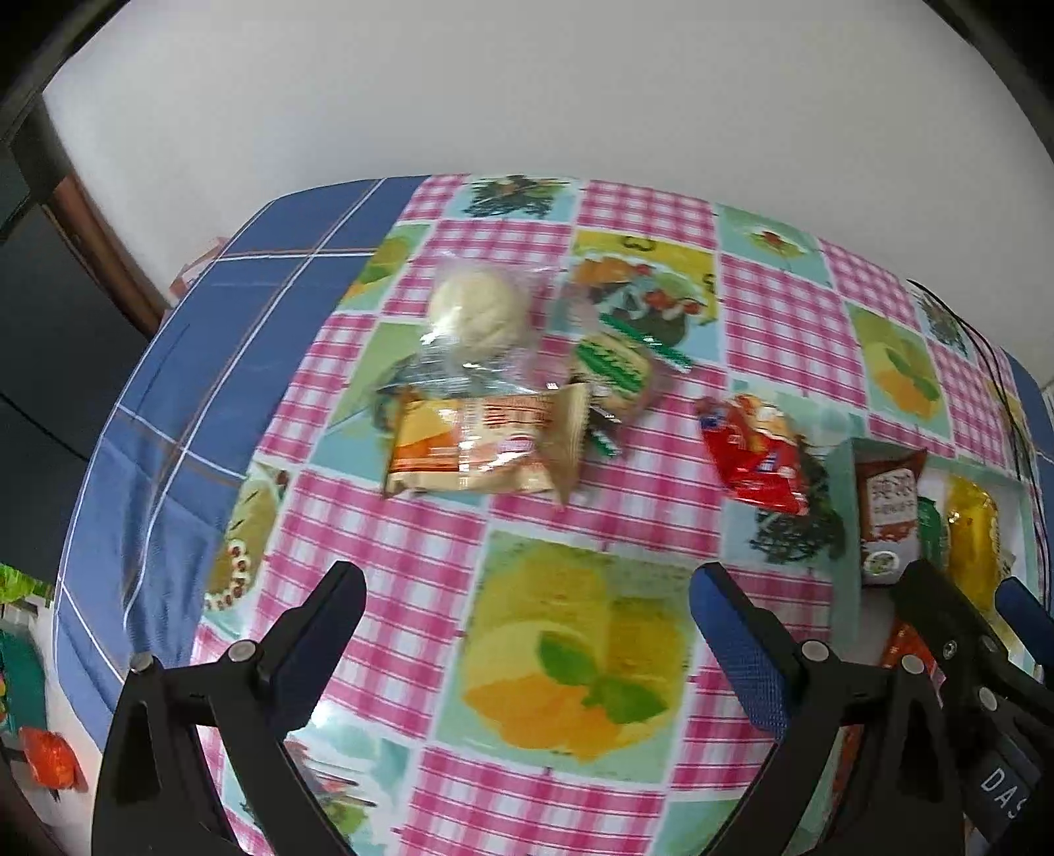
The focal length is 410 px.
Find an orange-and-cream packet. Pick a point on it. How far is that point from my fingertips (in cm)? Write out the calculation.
Where the fingertips would meet: at (524, 558), depth ≈ 13.1 cm
Orange-and-cream packet: at (499, 444), depth ≈ 18.5 cm
Ahead = object depth - fingertip depth = 18.5 - 13.1 = 5.4 cm
Right of the fingertips ≈ -1.1 cm
Down from the fingertips ≈ -3.9 cm
Distance = √(ahead² + right² + down²) = √(5.4² + (-1.1)² + (-3.9)²) = 6.8 cm
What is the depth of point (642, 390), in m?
0.21
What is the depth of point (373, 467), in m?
0.22
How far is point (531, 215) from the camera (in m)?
0.31
